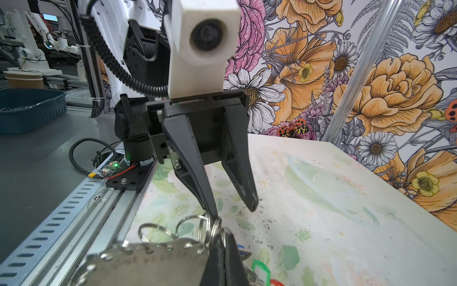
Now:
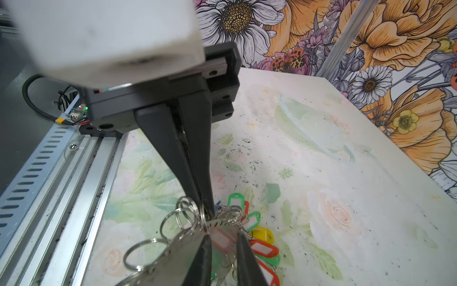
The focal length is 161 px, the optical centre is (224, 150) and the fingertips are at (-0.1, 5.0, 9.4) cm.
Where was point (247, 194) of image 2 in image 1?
[262, 257]
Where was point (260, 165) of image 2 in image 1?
[274, 224]
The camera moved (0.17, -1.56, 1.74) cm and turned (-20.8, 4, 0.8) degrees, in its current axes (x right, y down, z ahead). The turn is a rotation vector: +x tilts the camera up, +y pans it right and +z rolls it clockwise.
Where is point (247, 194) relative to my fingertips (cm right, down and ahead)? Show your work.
Same point in image 1: (262, 257)
Lens distortion: small
Corrected for the turn = (262, 257) rotated by (20.8, -4, -0.8) degrees = (246, 185)
Parallax in y = 185 - 194 = -9 px, too small to triangulate
Estimated depth: about 27.8 cm
Right of the camera: about 4.1 cm
Down from the camera: about 7.1 cm
From the fingertips = (right, down, depth) - fingertips = (4.1, 7.1, 27.8) - (-0.1, 5.0, 9.4) = (4.2, 2.1, 18.4) cm
Between the fingers? no
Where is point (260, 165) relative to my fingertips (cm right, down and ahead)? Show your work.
Same point in image 1: (274, 224)
Lens distortion: small
Corrected for the turn = (274, 224) rotated by (20.8, -4, -0.8) degrees = (259, 160)
Parallax in y = 160 - 165 = -5 px, too small to triangulate
Estimated depth: about 32.3 cm
Right of the camera: about 7.2 cm
Down from the camera: about 2.8 cm
From the fingertips = (right, down, depth) - fingertips = (7.2, 2.8, 32.3) - (-0.1, 5.0, 9.4) = (7.3, -2.2, 22.9) cm
Between the fingers? no
